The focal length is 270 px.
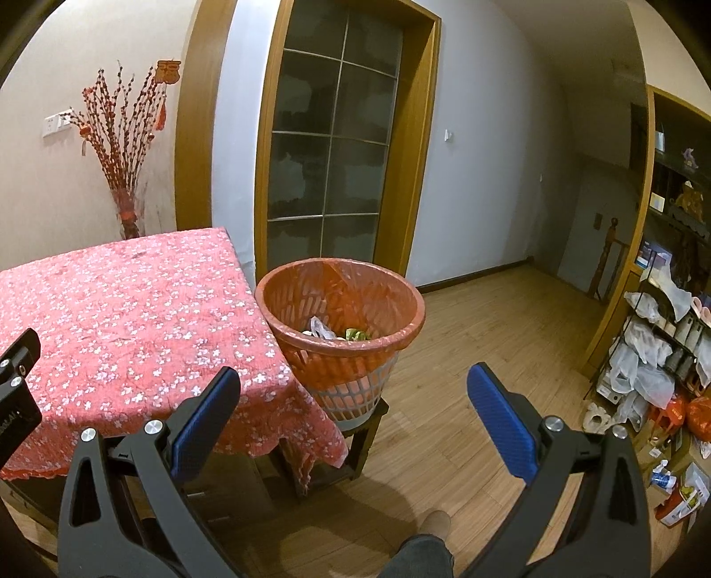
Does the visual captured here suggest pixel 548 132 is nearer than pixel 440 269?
No

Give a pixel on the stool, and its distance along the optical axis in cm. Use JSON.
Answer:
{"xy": [360, 427], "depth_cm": 50.9}

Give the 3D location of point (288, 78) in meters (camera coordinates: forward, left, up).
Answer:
(1.118, 0.354, 1.129)

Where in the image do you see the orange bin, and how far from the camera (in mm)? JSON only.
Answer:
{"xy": [342, 307], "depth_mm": 596}

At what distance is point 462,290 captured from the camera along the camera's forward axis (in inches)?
89.90

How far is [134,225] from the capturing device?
607 mm

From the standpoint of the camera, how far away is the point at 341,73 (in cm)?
124.4

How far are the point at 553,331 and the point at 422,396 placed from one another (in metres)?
1.50

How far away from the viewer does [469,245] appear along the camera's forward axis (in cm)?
224.2

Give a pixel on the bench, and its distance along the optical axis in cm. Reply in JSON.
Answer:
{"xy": [125, 311], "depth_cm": 28.9}

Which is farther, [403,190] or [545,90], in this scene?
[545,90]

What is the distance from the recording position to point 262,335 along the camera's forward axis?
306 mm

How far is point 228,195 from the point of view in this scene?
1.03 meters

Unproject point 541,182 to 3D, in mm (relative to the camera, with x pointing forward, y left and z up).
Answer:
(2648, -2314, 1325)

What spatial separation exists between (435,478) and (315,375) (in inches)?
32.37

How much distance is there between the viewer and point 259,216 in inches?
45.01

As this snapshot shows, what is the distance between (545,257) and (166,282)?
469.9cm

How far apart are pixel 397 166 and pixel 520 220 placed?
1.92 m

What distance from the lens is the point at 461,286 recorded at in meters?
2.34
